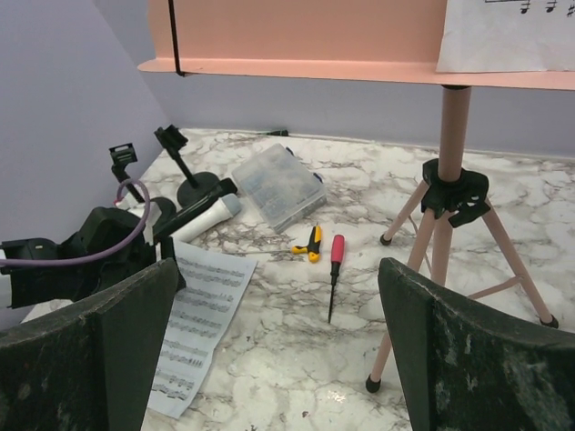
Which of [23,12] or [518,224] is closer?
[518,224]

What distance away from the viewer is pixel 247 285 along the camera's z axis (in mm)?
666

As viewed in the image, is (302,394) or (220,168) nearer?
(302,394)

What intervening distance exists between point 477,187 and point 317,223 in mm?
417

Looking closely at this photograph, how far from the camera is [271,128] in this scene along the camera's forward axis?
94.3cm

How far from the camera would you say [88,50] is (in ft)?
2.75

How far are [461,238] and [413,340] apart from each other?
0.57 metres

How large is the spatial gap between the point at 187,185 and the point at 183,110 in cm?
29.2

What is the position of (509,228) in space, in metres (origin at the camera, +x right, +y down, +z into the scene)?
(0.376, 0.022, 0.596)

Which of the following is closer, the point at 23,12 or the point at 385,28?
the point at 385,28

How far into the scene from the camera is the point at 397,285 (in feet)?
0.40

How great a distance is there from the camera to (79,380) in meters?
0.08

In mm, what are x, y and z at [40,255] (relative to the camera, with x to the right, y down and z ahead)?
(-301, 49, 430)

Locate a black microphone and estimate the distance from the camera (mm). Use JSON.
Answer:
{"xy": [190, 209], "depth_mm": 787}

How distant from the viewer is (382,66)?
0.19m

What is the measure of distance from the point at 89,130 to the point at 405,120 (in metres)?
0.74

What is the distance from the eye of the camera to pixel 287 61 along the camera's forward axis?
0.22 m

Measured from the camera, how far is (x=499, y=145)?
2.302 ft
